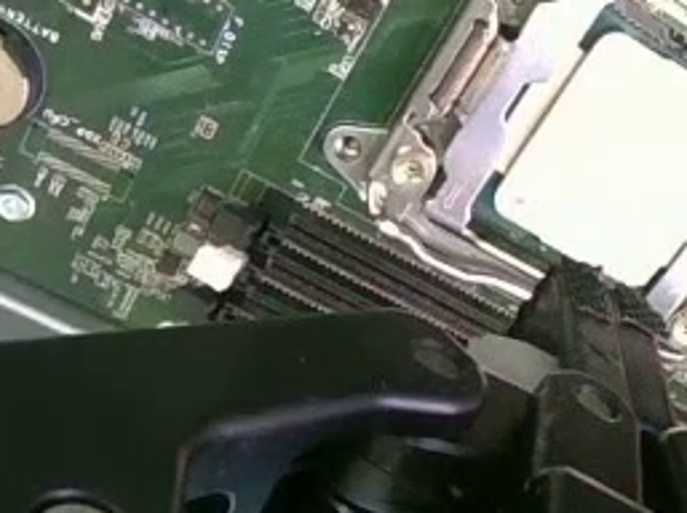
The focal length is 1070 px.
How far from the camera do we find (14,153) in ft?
0.74

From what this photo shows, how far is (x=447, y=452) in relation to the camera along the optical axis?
0.11m

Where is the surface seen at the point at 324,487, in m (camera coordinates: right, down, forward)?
(-0.002, 0.023, 0.105)

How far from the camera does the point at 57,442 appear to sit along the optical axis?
0.08 metres

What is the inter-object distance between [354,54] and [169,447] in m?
0.14

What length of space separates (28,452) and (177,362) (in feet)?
0.06

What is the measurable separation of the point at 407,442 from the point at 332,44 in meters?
0.12

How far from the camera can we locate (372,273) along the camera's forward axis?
0.23 metres

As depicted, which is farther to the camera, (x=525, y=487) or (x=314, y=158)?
(x=314, y=158)

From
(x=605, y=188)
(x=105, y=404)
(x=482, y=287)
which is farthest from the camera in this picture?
(x=482, y=287)

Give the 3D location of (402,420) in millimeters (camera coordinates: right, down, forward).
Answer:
(6, 16, 102)

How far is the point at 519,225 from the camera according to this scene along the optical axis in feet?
0.69

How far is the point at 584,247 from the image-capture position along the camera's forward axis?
0.21 m

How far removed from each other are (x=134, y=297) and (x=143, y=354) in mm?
149

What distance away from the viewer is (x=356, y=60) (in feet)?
0.69

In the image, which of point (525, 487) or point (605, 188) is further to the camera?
point (605, 188)

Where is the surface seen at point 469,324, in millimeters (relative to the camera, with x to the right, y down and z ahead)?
(27, 15, 231)

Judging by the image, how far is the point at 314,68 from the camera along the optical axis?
21.1cm

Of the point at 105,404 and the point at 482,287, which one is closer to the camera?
the point at 105,404

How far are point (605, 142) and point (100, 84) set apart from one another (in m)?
0.10

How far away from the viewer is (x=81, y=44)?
0.21 metres

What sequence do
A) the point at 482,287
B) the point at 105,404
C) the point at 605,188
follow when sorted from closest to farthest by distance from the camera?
1. the point at 105,404
2. the point at 605,188
3. the point at 482,287

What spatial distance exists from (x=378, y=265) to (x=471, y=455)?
121mm
